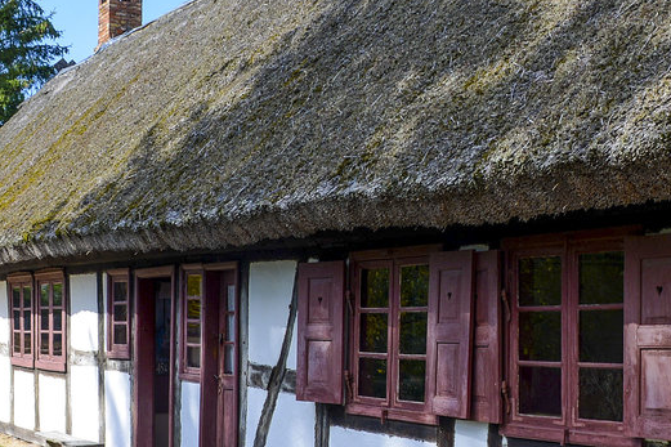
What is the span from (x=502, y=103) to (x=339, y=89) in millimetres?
1991

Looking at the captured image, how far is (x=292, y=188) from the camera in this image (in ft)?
20.8

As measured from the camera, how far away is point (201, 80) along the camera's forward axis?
9.92 metres

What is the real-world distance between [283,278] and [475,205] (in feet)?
9.77

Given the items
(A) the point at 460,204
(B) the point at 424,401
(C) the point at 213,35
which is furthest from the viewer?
(C) the point at 213,35

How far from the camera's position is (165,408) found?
412 inches

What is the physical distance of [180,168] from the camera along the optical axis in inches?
324

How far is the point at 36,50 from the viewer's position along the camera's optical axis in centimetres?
2607

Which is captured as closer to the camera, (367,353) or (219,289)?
(367,353)

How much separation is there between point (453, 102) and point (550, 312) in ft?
4.07

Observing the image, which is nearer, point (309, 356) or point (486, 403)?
point (486, 403)

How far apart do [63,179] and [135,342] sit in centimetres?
198

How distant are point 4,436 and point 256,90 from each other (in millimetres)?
7026

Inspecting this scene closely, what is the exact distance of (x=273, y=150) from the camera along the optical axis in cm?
706

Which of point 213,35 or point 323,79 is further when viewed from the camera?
point 213,35

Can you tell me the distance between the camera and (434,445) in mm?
6250

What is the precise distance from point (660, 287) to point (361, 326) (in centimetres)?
250

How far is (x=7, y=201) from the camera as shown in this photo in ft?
39.9

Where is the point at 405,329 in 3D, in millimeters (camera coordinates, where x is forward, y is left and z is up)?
(6634, -441, -666)

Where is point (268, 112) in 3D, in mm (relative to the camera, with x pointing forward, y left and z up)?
(7753, 478, 798)

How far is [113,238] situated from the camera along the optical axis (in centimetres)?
835

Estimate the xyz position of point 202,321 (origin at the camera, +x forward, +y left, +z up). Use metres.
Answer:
(8.84, 1.09, -0.82)

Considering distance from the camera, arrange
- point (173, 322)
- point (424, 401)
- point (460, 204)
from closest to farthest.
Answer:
point (460, 204) < point (424, 401) < point (173, 322)
